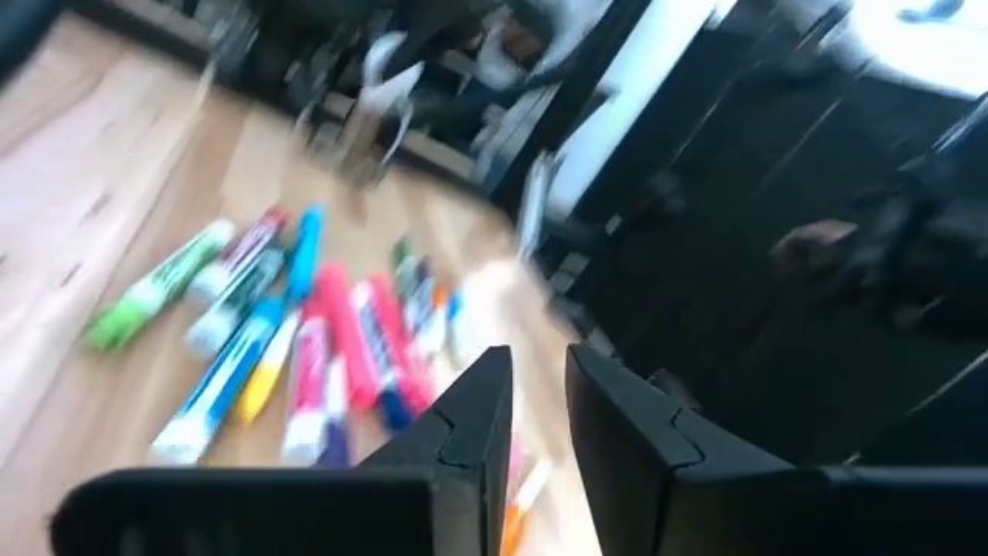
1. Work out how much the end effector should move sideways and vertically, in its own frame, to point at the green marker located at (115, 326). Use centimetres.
Left by 19.0 centimeters, down by 4.3 centimeters.
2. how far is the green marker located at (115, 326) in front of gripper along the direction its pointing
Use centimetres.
11.4 centimeters.
